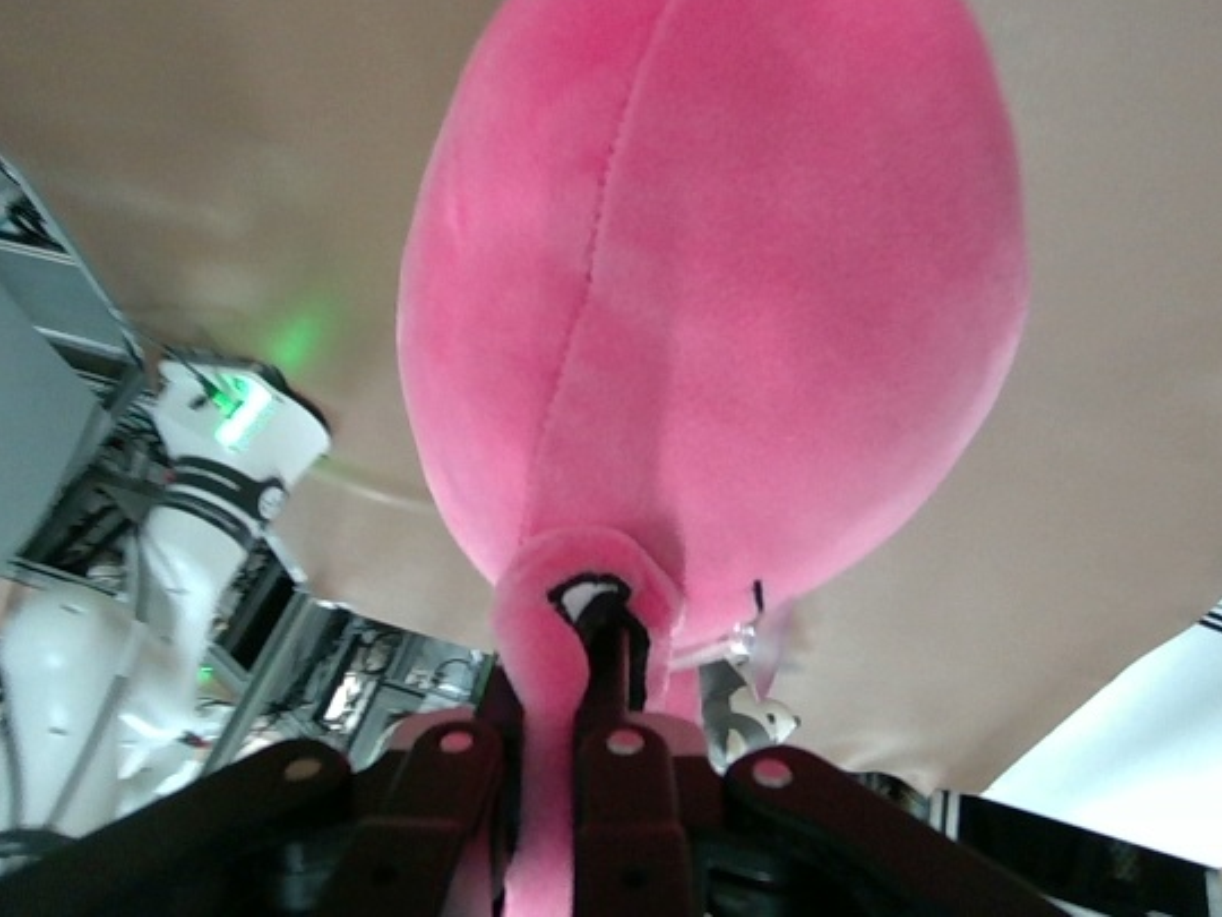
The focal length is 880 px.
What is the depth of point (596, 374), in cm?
15.8
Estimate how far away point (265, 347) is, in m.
0.972
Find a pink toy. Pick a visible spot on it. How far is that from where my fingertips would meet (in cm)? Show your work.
Where the fingertips would meet: at (562, 714), depth ≈ 16.4 cm
Pink toy: at (713, 281), depth ≈ 16.1 cm
Forward = object depth - fingertip depth = 16.1 - 16.4 = -0.3 cm
Right of the fingertips ≈ 2.8 cm
Down from the fingertips ≈ -8.1 cm
Distance = sqrt(forward^2 + right^2 + down^2) = sqrt((-0.3)^2 + 2.8^2 + (-8.1)^2) = 8.6 cm
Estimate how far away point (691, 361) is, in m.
0.161
